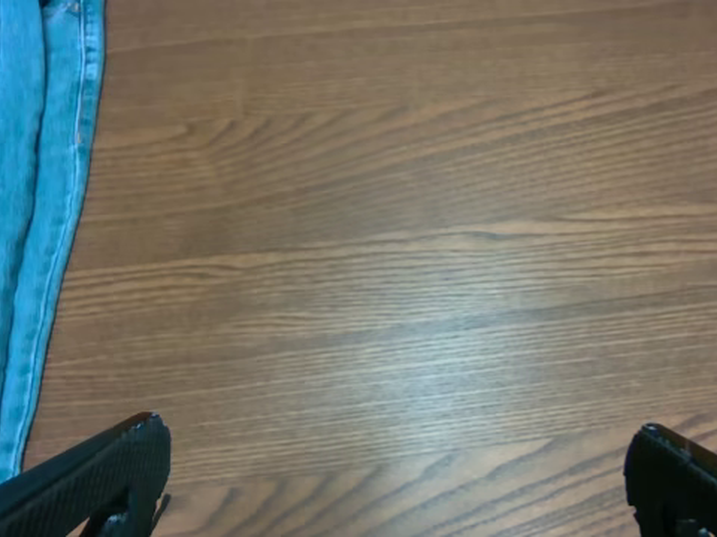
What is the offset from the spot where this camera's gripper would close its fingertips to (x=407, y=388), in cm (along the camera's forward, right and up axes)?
(23.8, 2.6, -4.9)

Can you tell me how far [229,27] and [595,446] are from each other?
18.11 inches

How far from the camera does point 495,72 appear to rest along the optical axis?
16.84 inches

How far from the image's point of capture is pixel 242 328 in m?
0.351

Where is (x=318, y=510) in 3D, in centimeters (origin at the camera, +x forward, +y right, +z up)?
(30.8, -2.4, -15.3)

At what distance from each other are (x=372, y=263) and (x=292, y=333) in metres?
0.078

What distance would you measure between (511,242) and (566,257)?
0.044 m

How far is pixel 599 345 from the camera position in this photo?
1.110ft

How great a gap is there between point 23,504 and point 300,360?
28.0cm

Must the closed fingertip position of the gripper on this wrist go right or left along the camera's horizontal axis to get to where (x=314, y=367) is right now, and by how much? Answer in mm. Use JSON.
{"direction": "left", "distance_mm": 37}

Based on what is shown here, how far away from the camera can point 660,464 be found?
0.079 m

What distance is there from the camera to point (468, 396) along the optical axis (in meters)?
0.329

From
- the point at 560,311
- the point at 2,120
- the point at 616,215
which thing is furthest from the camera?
the point at 2,120

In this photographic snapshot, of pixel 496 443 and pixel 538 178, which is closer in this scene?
pixel 496 443

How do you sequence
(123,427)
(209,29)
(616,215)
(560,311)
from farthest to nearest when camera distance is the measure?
1. (209,29)
2. (616,215)
3. (560,311)
4. (123,427)

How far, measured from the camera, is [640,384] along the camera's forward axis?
32.8 cm

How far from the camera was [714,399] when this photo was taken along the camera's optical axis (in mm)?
322

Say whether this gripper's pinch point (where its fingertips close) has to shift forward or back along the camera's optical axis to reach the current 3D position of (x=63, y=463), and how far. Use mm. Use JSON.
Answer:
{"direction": "back", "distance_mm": 21}

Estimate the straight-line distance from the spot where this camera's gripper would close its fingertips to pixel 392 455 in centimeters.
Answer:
24.1

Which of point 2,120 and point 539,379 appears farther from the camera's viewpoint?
point 2,120

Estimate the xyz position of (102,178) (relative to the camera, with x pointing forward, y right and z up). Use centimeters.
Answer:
(39.8, -20.0, 7.1)

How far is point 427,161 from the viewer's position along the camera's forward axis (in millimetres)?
396

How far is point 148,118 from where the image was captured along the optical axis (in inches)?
16.41

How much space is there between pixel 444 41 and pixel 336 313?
275 millimetres

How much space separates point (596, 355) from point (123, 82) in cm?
44.3

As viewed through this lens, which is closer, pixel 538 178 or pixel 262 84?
pixel 538 178

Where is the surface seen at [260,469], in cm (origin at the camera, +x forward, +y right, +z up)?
(31.8, -6.2, -13.0)
